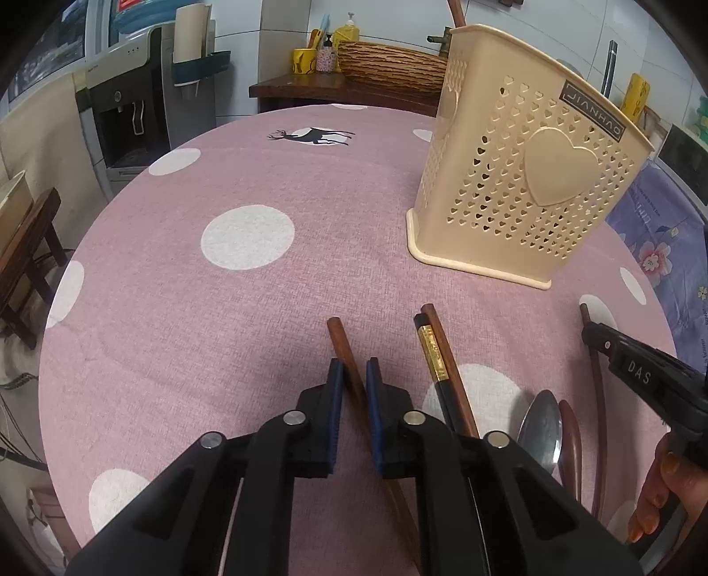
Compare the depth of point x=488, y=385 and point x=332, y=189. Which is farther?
Point x=332, y=189
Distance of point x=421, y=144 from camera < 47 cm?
Yes
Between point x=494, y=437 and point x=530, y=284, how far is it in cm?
16.6 cm
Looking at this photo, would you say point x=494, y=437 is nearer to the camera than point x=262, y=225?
Yes
